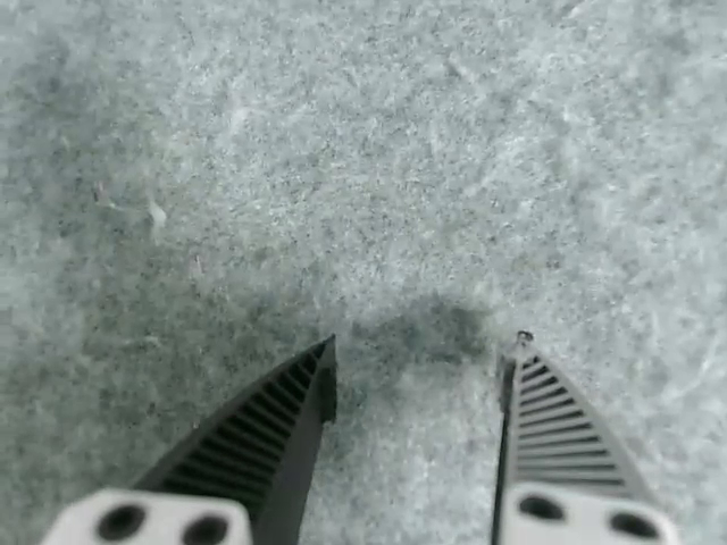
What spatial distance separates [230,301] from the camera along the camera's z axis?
0.463ft

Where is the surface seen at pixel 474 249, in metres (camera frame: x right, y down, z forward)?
(0.030, -0.006, 0.137)

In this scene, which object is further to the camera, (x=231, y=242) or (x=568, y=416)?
(x=231, y=242)

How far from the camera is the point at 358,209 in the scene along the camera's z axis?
14.1 cm

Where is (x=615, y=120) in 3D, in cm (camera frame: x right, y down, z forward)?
(6.7, -4.0, 13.7)

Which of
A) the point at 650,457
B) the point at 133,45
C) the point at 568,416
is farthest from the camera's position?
the point at 133,45

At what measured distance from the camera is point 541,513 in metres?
0.073

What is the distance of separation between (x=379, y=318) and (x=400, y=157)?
0.045m

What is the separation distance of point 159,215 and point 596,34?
131 mm

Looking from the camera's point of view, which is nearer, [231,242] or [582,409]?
[582,409]

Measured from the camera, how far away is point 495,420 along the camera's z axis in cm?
13.2

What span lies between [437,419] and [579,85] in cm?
9.7

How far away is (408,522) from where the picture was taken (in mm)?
131

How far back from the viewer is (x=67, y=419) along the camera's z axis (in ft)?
0.464

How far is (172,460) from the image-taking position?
0.086 metres

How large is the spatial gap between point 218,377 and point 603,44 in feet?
0.454

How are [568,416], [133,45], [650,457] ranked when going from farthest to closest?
[133,45] > [650,457] > [568,416]

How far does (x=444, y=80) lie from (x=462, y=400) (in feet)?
0.286

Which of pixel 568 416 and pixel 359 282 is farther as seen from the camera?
pixel 359 282

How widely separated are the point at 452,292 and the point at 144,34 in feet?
0.384

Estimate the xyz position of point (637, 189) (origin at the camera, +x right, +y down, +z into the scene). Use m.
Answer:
(0.072, -0.022, 0.135)

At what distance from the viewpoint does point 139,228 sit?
145mm

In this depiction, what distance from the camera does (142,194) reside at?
0.146m
